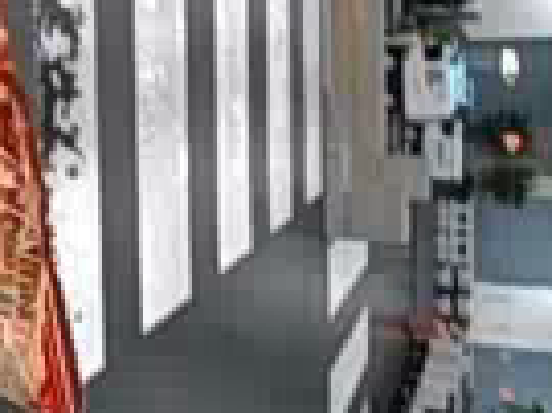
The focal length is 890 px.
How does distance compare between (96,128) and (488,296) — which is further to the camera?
(488,296)

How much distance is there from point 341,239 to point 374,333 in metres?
2.814

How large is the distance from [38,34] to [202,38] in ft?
4.898

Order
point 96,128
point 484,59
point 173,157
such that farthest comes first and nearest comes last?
point 484,59 → point 173,157 → point 96,128

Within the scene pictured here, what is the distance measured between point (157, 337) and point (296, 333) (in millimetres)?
2518

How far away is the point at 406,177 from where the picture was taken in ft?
27.845

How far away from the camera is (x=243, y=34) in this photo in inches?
175.20

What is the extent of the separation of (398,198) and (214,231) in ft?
9.750

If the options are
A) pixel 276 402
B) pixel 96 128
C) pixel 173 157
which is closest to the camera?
pixel 96 128

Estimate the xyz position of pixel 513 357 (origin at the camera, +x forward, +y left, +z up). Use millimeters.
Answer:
(15201, -3528, -2304)

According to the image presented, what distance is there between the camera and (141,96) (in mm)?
3173

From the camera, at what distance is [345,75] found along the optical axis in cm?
692.7

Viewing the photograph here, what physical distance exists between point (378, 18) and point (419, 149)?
2.405 metres

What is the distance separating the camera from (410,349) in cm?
1263.5

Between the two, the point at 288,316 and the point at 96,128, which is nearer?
the point at 96,128

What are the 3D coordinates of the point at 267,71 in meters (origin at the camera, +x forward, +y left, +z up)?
(4.954, 0.059, 0.746)

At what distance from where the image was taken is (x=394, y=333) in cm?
1118.2

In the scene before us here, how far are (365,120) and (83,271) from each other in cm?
484.2

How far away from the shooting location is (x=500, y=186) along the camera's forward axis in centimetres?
1485.8

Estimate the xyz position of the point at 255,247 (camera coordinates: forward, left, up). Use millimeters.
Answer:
(4840, 130, -212)

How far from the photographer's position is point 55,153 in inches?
99.71

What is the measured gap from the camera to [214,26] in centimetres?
400.1

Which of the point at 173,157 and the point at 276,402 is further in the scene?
the point at 276,402
